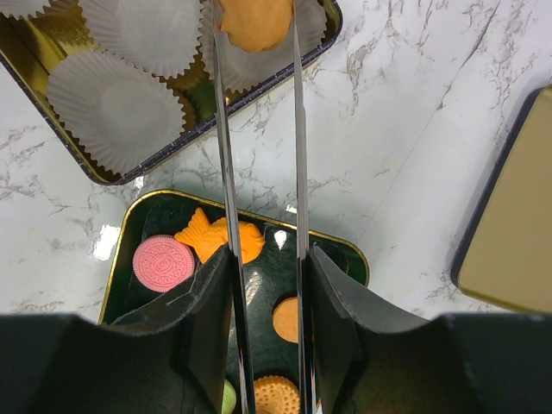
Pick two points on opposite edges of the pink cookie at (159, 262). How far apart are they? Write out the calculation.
Real span ~ 4.4 cm
Endpoints: (137, 277), (187, 246)
Span in pixels = sqrt((187 - 137)**2 + (277 - 246)**2) = 59 px
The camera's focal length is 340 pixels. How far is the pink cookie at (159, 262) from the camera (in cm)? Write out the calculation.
Distance = focal length * real span / span in pixels = 340 * 4.4 / 59 = 25.4 cm
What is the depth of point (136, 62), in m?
0.198
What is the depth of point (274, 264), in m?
0.265
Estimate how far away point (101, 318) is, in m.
0.241
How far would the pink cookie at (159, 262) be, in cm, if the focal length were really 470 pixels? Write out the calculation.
Distance = focal length * real span / span in pixels = 470 * 4.4 / 59 = 35.1 cm
